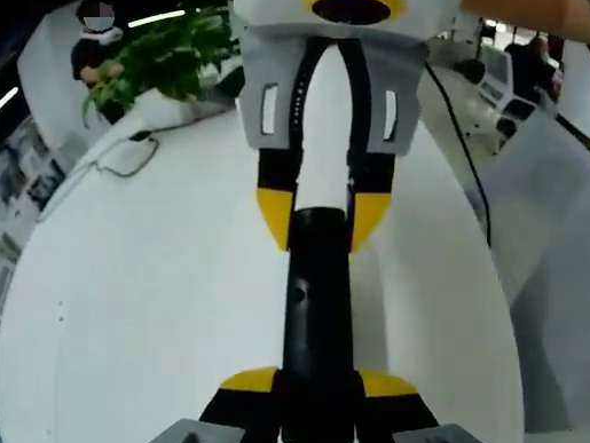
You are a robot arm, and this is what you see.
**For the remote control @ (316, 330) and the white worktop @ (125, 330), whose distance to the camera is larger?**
the white worktop

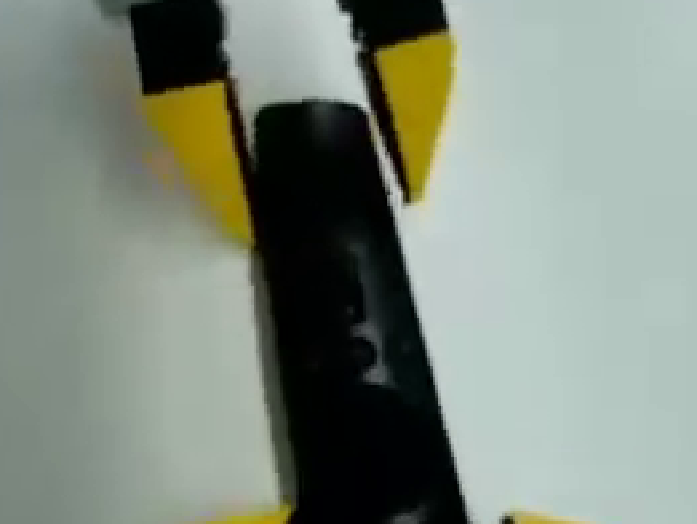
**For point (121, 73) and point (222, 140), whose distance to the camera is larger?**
point (121, 73)

